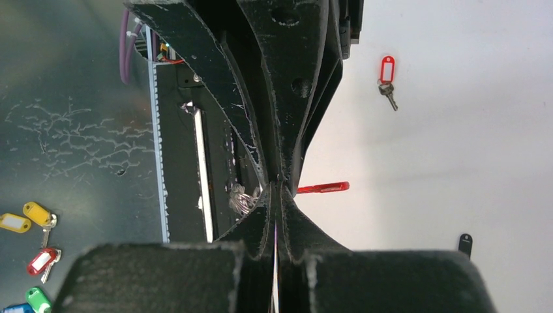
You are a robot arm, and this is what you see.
The point at x=412, y=87 vs the point at x=235, y=103: how much deeper into the scene is the first (cm)? No need to be exact. Reply in plain English.
Answer: That's about 38 centimeters.
I need the actual distance from the point at x=412, y=87 to the point at x=478, y=87, not the on-screen one. Measure in cm. No need to be exact. Reply in plain English.
Answer: Estimated: 12 centimeters.
Checking: how far is the point at x=59, y=32 from my camera right now (cm)? No need to be exact. Reply in plain English.
Answer: 48 centimeters.
